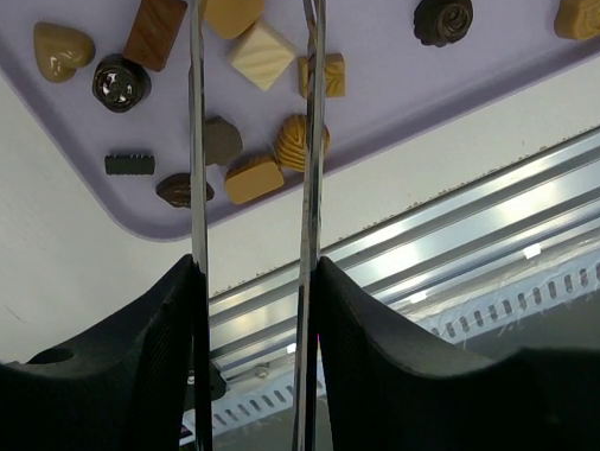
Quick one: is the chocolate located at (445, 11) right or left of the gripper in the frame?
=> Right.
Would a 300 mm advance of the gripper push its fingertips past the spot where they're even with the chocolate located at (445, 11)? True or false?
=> True.
